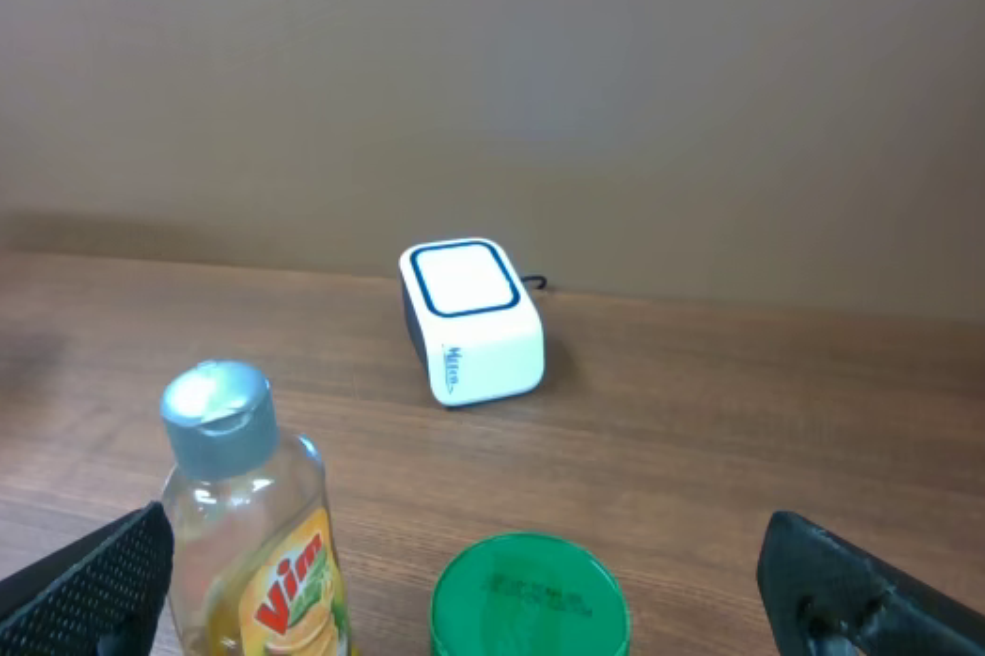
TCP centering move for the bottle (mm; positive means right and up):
-67, -89
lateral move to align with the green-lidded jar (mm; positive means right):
21
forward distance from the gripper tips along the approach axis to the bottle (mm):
66
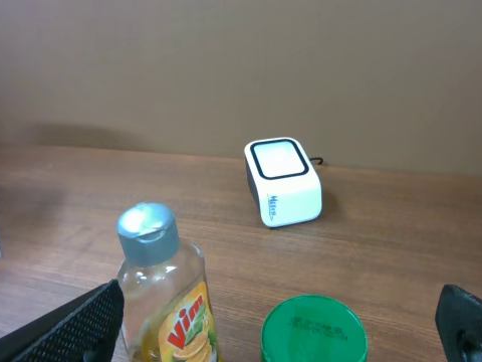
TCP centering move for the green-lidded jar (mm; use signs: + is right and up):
21, -99
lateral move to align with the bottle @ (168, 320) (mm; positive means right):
-66
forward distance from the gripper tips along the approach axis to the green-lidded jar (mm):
74
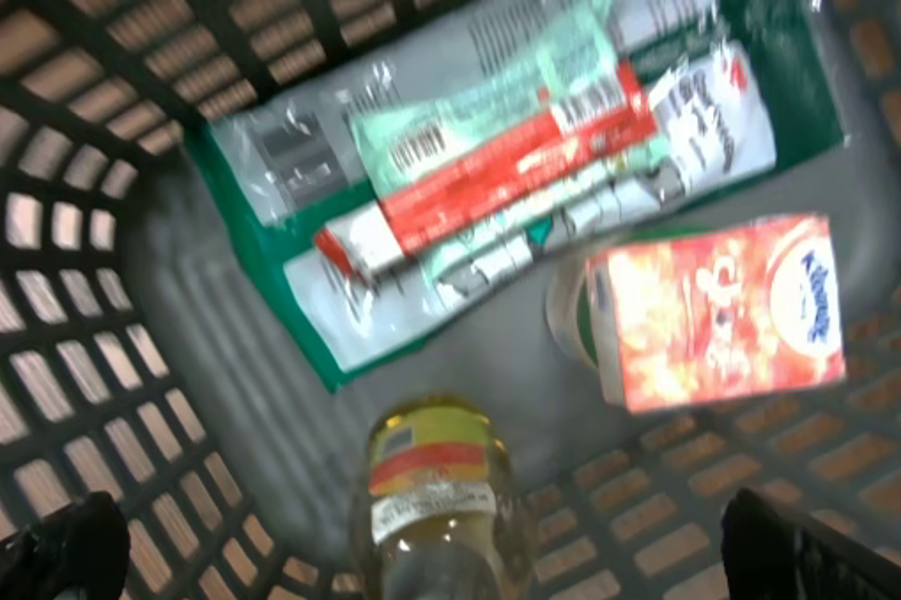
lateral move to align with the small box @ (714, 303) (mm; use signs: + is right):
92
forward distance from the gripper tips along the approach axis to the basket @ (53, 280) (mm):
140
